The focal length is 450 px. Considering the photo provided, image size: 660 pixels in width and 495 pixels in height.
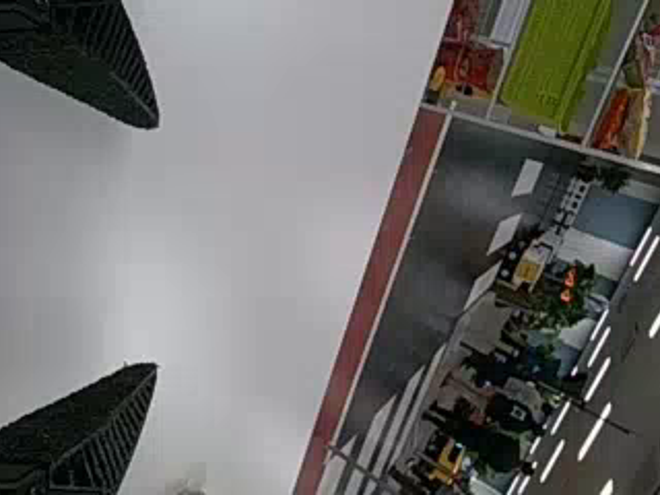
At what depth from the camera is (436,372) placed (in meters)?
6.154

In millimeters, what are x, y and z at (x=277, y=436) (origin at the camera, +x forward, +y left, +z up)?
(536, 63, -226)

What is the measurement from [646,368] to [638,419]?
954 mm

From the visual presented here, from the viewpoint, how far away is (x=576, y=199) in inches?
360.87

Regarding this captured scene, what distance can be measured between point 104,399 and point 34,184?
103mm

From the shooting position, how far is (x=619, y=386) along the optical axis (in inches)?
266.35

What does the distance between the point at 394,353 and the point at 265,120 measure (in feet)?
12.647

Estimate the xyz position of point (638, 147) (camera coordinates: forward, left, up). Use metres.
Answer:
(1.098, -0.775, 0.252)

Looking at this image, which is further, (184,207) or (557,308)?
(557,308)

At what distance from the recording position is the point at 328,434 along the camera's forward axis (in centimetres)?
343.0

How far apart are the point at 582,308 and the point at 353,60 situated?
8.832 metres

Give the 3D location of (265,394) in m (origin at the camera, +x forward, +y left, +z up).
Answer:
(0.467, 0.068, -0.154)

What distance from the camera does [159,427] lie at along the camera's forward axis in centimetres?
34.0

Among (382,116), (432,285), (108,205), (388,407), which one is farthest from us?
(388,407)

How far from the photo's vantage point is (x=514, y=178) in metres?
5.438

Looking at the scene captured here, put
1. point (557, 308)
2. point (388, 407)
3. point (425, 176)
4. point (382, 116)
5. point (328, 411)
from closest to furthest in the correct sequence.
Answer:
point (382, 116), point (425, 176), point (328, 411), point (388, 407), point (557, 308)

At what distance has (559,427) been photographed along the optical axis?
7.711 meters

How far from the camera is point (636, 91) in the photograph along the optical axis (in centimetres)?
110.8

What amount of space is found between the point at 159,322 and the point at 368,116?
0.819 ft

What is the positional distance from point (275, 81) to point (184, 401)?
0.823 ft

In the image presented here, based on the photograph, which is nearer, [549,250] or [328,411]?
[328,411]

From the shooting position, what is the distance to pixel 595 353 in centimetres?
869.0

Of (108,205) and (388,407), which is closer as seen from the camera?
(108,205)
